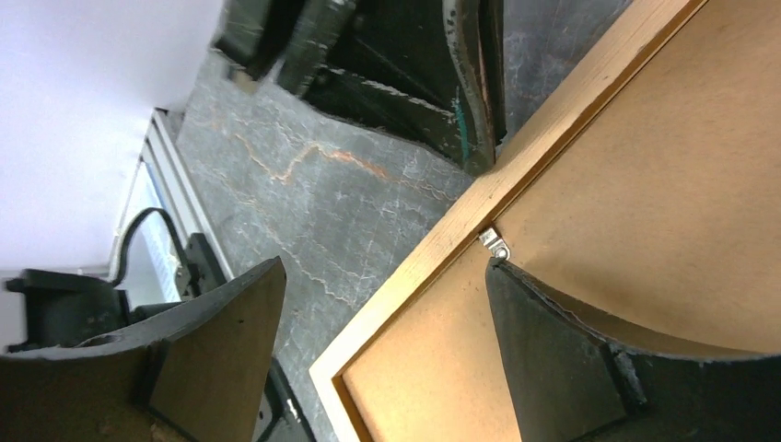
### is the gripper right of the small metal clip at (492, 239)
Nope

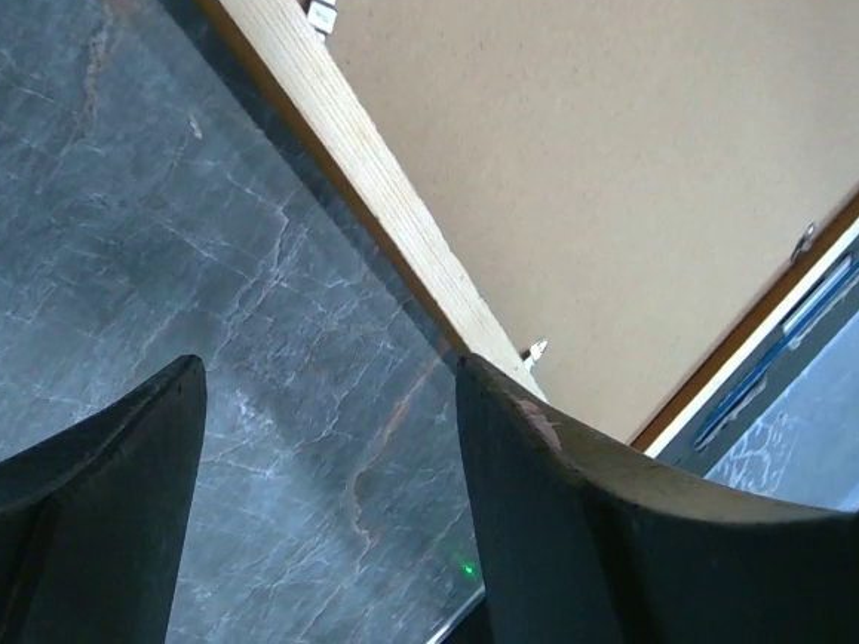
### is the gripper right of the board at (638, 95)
Nope

